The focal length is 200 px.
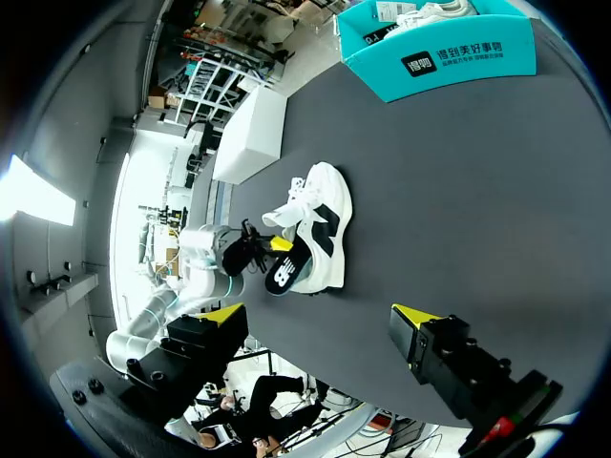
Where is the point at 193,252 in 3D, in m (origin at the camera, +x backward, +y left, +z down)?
(-0.473, 0.345, 0.048)

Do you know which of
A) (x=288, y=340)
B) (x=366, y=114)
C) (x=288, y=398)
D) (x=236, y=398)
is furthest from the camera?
(x=236, y=398)

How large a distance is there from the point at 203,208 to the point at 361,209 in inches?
62.66

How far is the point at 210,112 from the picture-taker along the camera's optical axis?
3.504 m

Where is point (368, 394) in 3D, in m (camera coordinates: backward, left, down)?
(-0.337, -0.113, 0.361)

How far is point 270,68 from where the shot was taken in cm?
248.4

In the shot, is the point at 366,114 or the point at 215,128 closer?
the point at 366,114

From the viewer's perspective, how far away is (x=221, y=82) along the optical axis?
9.927 ft

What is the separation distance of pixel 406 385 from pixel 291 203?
0.443m

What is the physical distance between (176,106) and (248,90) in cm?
238.2

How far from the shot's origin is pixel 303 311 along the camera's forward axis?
513mm

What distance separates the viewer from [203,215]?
60.04 inches

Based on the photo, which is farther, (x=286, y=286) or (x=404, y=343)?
(x=286, y=286)

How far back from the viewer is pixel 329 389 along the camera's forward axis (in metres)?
0.880

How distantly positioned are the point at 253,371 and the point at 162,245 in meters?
3.151

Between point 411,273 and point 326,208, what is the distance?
209 mm

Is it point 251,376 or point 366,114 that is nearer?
point 366,114

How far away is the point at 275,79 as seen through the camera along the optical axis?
2527mm

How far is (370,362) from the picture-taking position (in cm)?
35.1

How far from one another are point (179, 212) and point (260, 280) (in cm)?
360.6

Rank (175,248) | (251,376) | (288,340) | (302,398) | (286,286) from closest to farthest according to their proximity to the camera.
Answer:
(286,286) → (288,340) → (302,398) → (251,376) → (175,248)

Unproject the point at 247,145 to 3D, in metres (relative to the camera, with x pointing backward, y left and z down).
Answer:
(-0.564, 0.226, -0.284)

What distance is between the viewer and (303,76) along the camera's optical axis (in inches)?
81.63
